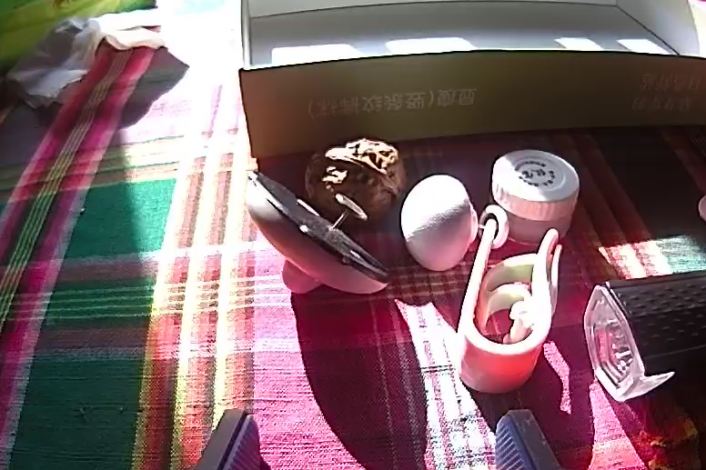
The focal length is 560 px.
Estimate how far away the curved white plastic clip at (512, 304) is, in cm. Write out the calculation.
Actual size ≈ 2.2 cm
Edges: (465, 294), (553, 313)
Apparent size = √((553 − 465)² + (313 − 294)²) = 90 px
Depth = focal length × actual size / apparent size = 560 × 2.2 / 90 = 13.7 cm
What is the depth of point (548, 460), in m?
0.096
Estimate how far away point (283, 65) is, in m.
0.172
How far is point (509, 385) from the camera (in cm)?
13.2
